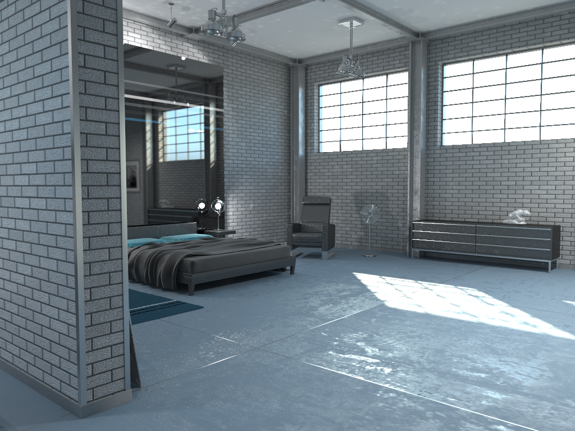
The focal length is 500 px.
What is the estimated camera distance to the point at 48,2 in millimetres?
2822

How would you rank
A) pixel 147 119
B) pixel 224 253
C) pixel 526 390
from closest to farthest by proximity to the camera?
1. pixel 526 390
2. pixel 224 253
3. pixel 147 119

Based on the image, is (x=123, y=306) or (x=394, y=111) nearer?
(x=123, y=306)

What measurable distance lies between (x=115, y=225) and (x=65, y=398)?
3.43 ft

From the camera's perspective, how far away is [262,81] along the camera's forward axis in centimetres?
1022

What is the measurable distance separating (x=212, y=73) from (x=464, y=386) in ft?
24.0

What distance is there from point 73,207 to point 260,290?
3692 mm

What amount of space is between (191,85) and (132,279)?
3.63 meters

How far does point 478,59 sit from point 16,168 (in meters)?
7.73

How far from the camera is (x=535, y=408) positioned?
2903 millimetres

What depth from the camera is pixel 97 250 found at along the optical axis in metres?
2.82

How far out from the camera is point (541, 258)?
24.4 ft

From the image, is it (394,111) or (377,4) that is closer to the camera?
(377,4)

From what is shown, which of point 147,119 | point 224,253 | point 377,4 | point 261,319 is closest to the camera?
point 261,319

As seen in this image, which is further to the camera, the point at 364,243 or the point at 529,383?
the point at 364,243

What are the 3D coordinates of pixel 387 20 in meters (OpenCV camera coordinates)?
(1.61, -3.15, 8.04)

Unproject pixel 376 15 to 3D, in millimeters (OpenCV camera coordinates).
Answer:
(1392, -3123, 7791)

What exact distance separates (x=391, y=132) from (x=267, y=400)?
762cm

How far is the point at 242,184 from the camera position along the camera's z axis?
989cm

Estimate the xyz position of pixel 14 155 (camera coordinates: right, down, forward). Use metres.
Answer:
(-1.77, -0.39, 3.23)

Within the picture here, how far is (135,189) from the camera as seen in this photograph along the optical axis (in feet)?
25.9

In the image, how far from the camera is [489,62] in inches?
335

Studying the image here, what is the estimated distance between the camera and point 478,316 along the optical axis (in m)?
4.93
